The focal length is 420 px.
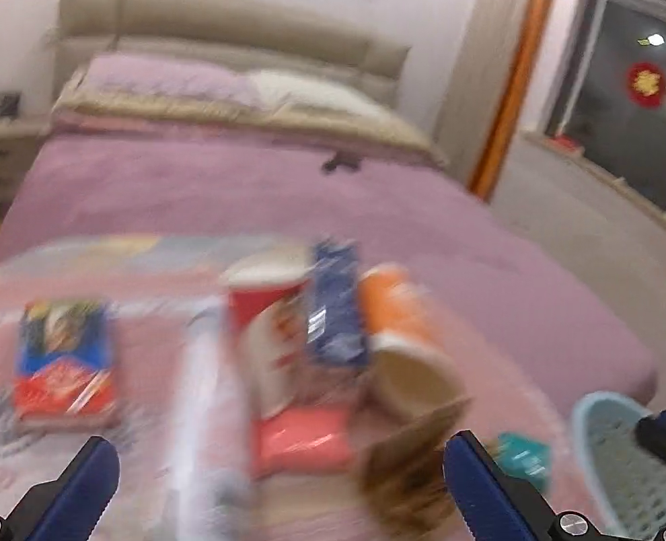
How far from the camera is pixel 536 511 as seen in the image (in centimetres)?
6.8

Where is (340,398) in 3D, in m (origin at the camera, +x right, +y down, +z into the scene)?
(0.005, 0.074, 0.233)

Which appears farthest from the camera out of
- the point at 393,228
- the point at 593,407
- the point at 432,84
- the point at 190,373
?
the point at 432,84

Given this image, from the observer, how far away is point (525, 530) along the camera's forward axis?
0.064 meters

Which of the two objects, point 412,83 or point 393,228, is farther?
point 412,83

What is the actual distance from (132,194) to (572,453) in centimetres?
94.5

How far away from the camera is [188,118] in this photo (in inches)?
52.86

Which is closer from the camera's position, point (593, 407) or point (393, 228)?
point (593, 407)

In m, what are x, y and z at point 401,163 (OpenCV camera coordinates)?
(0.319, -0.493, 1.854)

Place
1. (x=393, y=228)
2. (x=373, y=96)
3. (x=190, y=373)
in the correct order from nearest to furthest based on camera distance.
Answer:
(x=190, y=373), (x=393, y=228), (x=373, y=96)

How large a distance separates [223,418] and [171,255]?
21.1cm

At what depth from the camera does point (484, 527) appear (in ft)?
0.253

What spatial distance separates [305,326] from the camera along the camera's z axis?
23.6 centimetres

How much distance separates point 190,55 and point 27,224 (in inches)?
53.63

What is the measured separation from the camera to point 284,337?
224mm

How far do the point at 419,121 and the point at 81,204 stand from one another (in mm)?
2374

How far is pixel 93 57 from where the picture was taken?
144.8 centimetres

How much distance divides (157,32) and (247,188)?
1.194m

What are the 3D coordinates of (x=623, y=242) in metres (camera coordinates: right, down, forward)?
(1.439, -0.189, 1.680)

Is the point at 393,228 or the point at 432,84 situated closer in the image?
the point at 393,228

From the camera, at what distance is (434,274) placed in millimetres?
935

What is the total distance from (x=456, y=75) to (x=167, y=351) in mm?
2761

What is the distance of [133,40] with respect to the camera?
5.049ft
